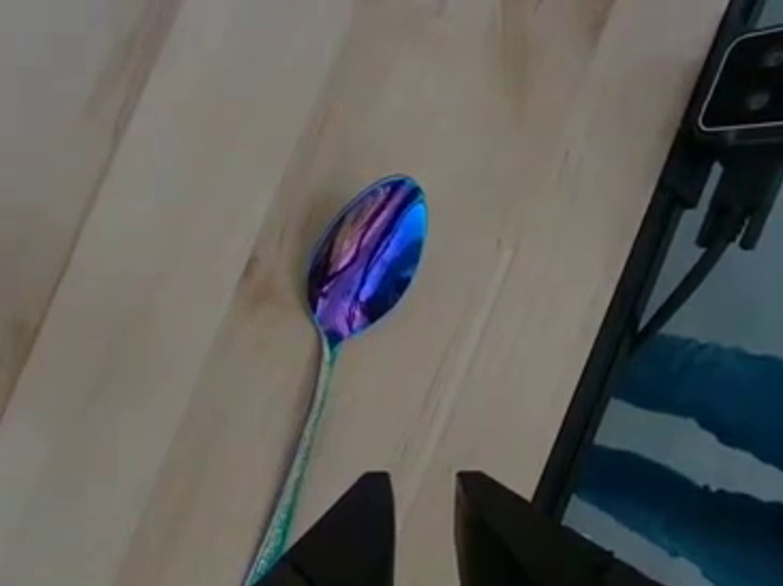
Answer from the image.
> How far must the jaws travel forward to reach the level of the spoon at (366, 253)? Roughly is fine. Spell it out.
Five inches.
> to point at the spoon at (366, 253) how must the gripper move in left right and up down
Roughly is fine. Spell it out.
Left zero inches / up one inch.
